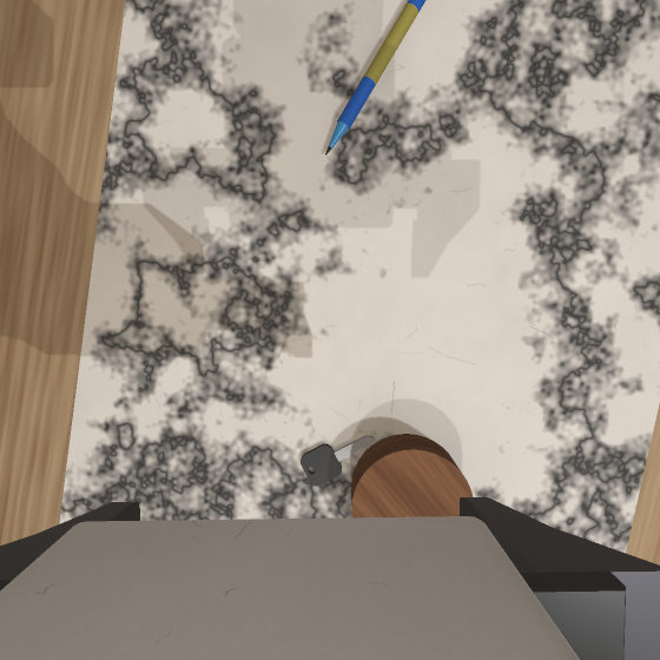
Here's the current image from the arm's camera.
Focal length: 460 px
the cylinder at (407, 480) left or right of hand:
right
gap fingertips the pen at (376, 70):
0.212 m
remaining fingertip advance to the cylinder at (407, 480):
0.082 m
jaw tip to the key at (330, 460) distance:
0.109 m
claw alignment to pixel (654, 147):
0.177 m right, 0.146 m up
